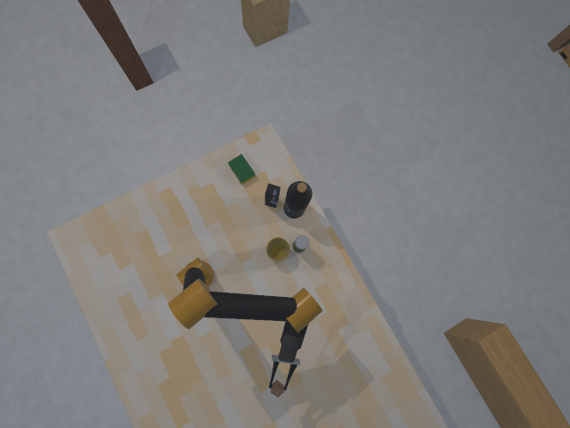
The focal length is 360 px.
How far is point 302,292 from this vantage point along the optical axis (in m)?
1.035

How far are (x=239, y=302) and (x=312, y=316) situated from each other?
216 mm

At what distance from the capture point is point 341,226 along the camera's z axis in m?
2.314

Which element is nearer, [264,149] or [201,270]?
[201,270]

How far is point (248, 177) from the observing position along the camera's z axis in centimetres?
145.2

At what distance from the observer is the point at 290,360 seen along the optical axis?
108.6 cm

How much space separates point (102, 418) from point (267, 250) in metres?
1.528

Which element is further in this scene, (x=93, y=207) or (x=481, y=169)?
(x=481, y=169)

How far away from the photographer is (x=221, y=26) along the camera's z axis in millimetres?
2557

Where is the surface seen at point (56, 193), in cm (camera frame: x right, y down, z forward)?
(-142.5, -12.5, 225.6)

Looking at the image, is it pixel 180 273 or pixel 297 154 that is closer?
pixel 180 273

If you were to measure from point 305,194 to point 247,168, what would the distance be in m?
0.359

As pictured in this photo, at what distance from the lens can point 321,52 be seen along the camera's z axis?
2559 millimetres

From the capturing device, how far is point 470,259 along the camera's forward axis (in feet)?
7.605

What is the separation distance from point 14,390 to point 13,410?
10.1 centimetres

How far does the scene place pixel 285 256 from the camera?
137.8cm

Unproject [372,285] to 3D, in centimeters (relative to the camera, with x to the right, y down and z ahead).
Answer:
(54.6, 44.6, 225.0)
